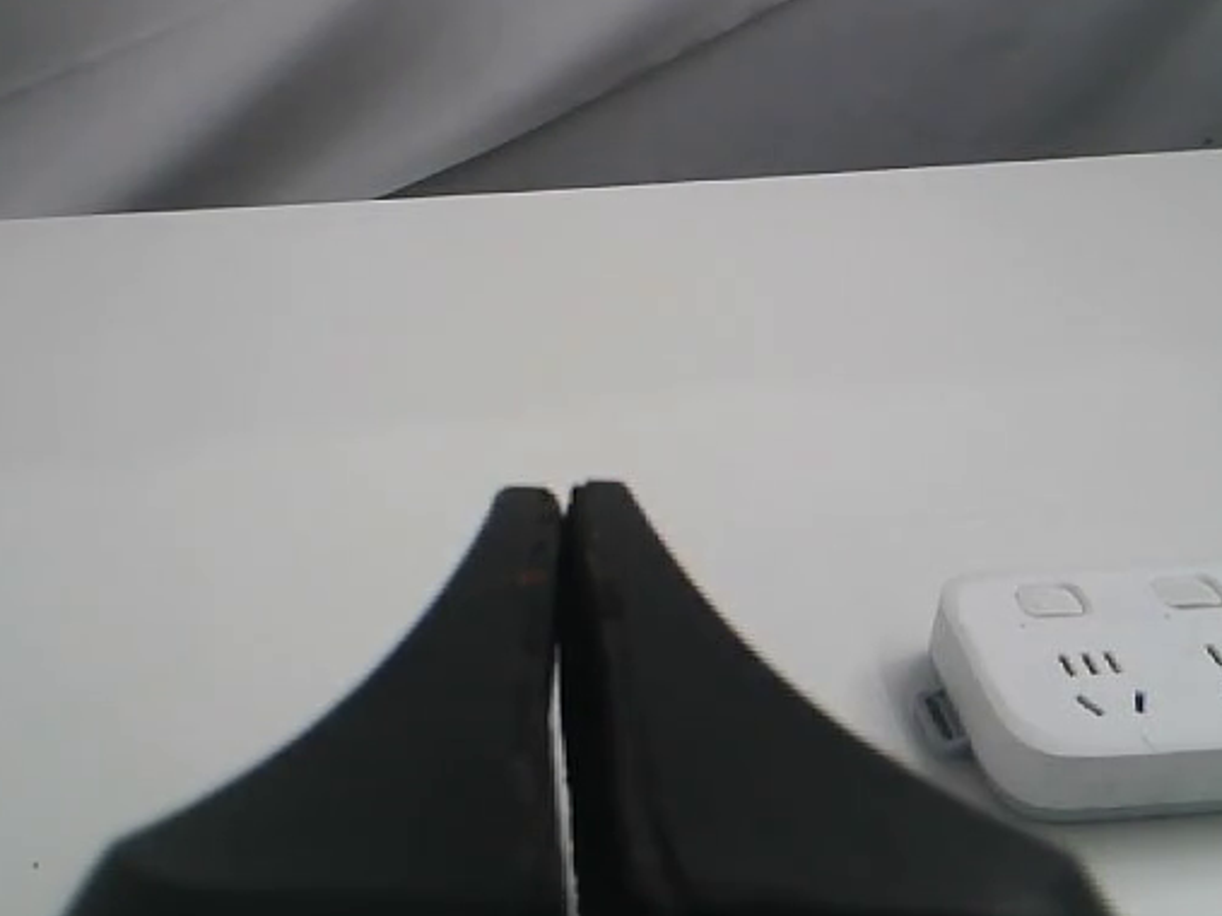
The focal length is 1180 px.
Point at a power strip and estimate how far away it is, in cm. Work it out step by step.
Pixel: (1158, 690)
Endpoints: (1124, 571), (1136, 812)
Span in pixels = sqrt((1136 - 1124)^2 + (812 - 571)^2) = 241 px
Physical span: about 6.8 cm
Depth = focal length * physical span / span in pixels = 1180 * 6.8 / 241 = 33.3 cm
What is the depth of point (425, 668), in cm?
8.2
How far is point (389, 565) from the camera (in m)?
0.41
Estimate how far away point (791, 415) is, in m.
0.48
